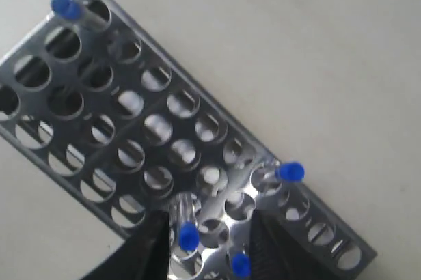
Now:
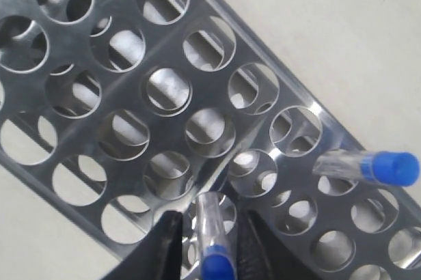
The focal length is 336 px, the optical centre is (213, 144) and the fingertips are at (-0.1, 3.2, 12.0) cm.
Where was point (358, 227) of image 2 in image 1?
[286, 217]
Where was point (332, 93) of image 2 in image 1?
[275, 132]
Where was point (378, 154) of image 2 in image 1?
[282, 163]
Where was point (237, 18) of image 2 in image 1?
[202, 88]
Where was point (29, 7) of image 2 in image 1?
[72, 80]
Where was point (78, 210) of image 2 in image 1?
[97, 204]
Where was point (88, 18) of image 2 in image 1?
[108, 86]
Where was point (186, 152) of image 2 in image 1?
[169, 167]
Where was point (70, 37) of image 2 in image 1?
[97, 97]
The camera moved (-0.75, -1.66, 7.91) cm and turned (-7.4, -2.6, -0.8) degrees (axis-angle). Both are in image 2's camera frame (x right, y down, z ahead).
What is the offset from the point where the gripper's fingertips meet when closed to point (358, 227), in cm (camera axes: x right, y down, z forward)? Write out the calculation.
Same point in image 1: (286, 217)
Lens distortion: small
With the camera's turn undone = (286, 217) rotated by (7.4, 2.6, 0.8) degrees = (300, 174)
Parallax in x = 300 - 358 = -58 px
Pixels from centre = 300 - 213 = 87 px
Depth = (focal length * move right - pixels from centre * move ahead) / parallax = (336 * (-0.75) - 87 * 7.91) / (-58) = (-252 - 688.17) / (-58) = -940.17 / (-58) = 16.2 cm
Right of the camera = (x - centre x) * depth / focal length = (358 - 213) * 16.2 / 336 = 7.0 cm
Down from the camera = (y - centre y) * depth / focal length = (227 - 144) * 16.2 / 336 = 4.0 cm
From the fingertips = (right, down, depth) - fingertips = (7.0, 4.0, 16.2) - (-0.1, 3.2, 12.0) = (7.1, 0.8, 4.2) cm
Would the fingertips close on that exact spot? no
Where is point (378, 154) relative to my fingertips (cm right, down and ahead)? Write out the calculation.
Same point in image 1: (282, 163)
Lens distortion: small
With the camera's turn undone = (282, 163) rotated by (7.4, 2.6, 0.8) degrees = (298, 121)
Parallax in x = 298 - 378 = -80 px
Pixels from centre = 298 - 213 = 85 px
Depth = (focal length * move right - pixels from centre * move ahead) / parallax = (336 * (-0.75) - 85 * 7.91) / (-80) = (-252 - 672.35) / (-80) = -924.35 / (-80) = 11.6 cm
Right of the camera = (x - centre x) * depth / focal length = (378 - 213) * 11.6 / 336 = 5.7 cm
Down from the camera = (y - centre y) * depth / focal length = (154 - 144) * 11.6 / 336 = 0.3 cm
From the fingertips = (right, down, depth) - fingertips = (5.7, 0.3, 11.6) - (-0.1, 3.2, 12.0) = (5.8, -2.9, -0.4) cm
Would the fingertips close on that exact spot? no
